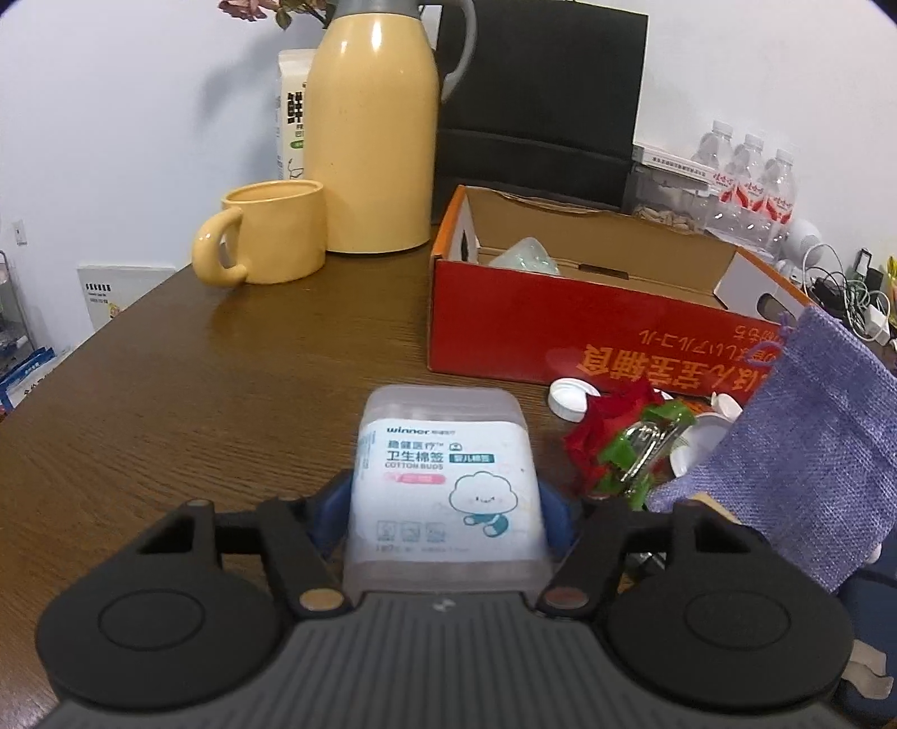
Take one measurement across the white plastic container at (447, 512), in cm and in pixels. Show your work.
Physical size ≈ 5.5 cm
Edge pixels: (352, 493), (537, 490)
Size in pixels = √((537 - 352)² + (493 - 490)²) = 185 px
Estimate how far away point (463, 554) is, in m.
0.105
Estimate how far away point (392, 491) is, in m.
0.117
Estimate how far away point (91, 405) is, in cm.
19.7
